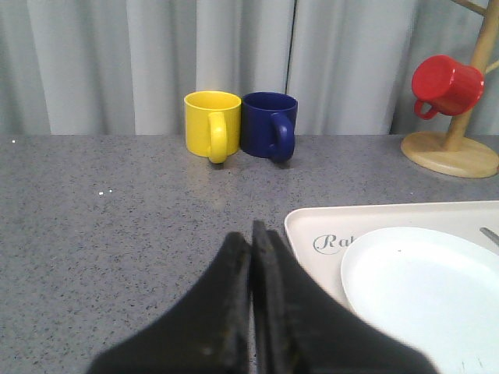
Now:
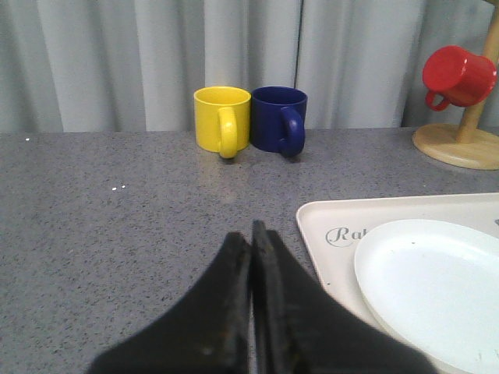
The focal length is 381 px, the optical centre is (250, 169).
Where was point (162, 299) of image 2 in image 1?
[147, 308]
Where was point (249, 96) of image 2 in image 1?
[240, 101]
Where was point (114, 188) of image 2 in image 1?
[100, 193]
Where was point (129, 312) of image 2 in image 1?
[112, 321]
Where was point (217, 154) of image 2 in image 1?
[207, 159]
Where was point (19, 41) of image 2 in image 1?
[6, 42]
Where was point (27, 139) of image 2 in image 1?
[13, 141]
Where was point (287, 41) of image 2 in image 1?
[278, 47]
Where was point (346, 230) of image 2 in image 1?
[334, 237]
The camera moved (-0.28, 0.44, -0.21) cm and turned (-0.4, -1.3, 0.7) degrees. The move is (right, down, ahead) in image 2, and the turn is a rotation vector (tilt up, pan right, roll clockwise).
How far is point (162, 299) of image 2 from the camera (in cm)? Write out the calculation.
Same point in image 1: (147, 308)
Lens distortion: small
With the camera's turn undone = (147, 308) rotated by (0.4, 1.3, -0.7) degrees = (158, 305)
Parallax in y = 305 - 299 = 6 px, too small to triangulate
Depth ~ 34.3 cm
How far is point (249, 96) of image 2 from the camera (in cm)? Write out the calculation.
Same point in image 1: (240, 101)
Lens distortion: small
With the camera's turn undone = (240, 101) rotated by (0.4, 1.3, -0.7) degrees = (248, 98)
Parallax in y = 98 - 96 = 2 px, too small to triangulate
Depth ~ 59.2 cm
